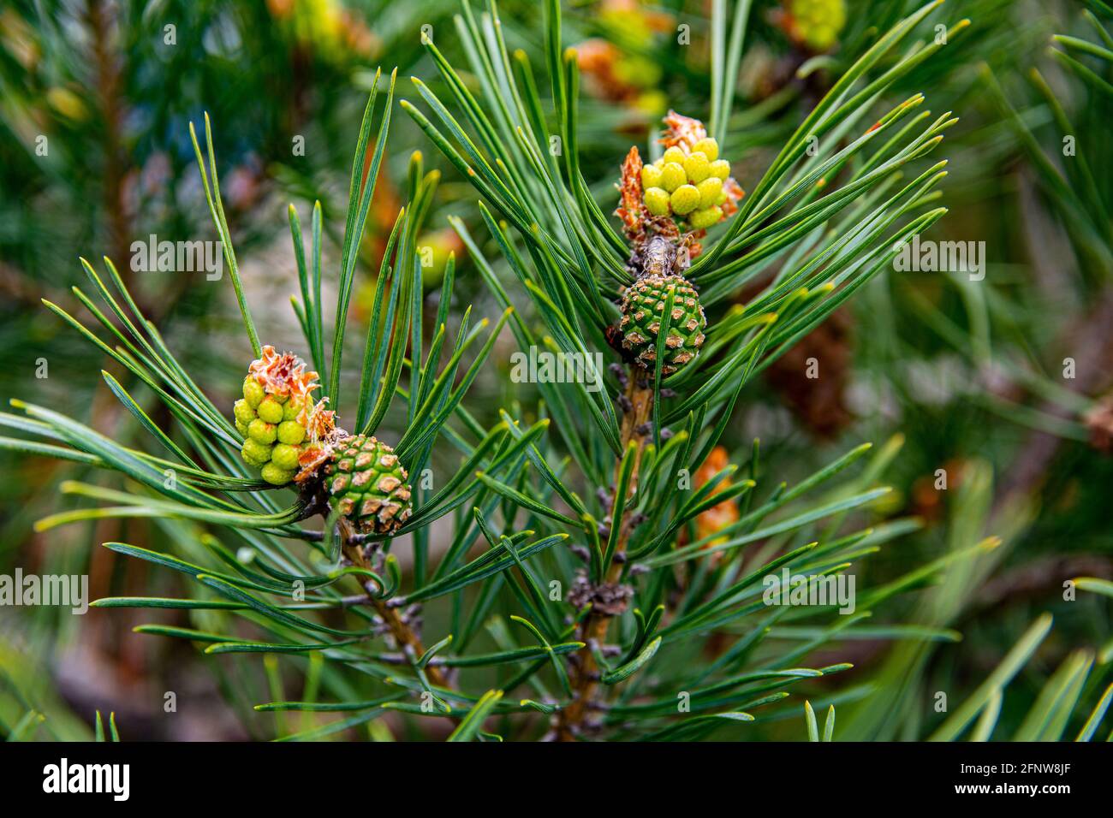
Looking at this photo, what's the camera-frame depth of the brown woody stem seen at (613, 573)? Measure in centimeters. 19.7 cm.
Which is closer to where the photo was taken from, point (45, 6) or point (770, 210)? Point (770, 210).
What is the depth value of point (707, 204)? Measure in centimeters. 18.3 cm.
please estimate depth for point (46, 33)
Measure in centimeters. 27.6 cm.
